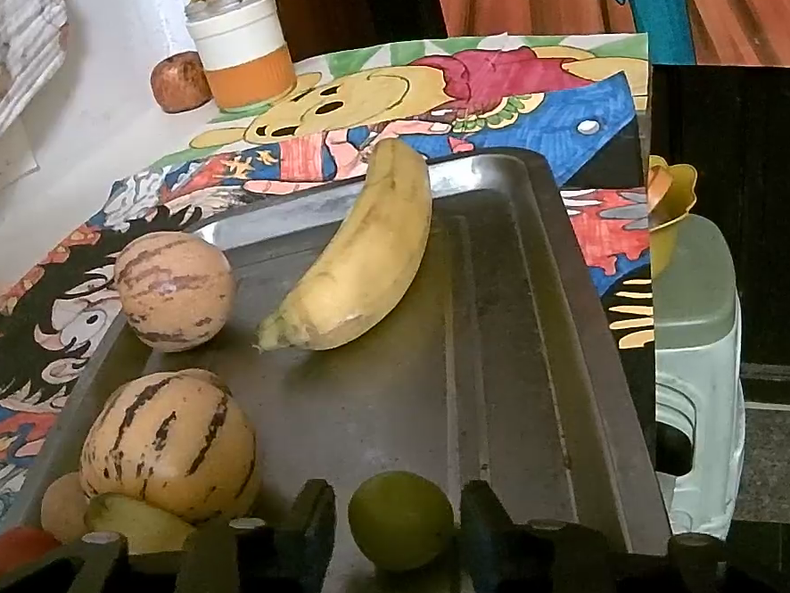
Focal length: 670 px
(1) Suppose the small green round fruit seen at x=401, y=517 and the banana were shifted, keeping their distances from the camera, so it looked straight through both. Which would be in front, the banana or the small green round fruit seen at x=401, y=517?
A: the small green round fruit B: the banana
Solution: A
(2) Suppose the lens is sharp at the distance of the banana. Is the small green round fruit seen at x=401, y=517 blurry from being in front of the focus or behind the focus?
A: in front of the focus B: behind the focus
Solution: A
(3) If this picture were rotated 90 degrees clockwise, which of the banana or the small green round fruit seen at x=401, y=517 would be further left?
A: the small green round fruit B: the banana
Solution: A
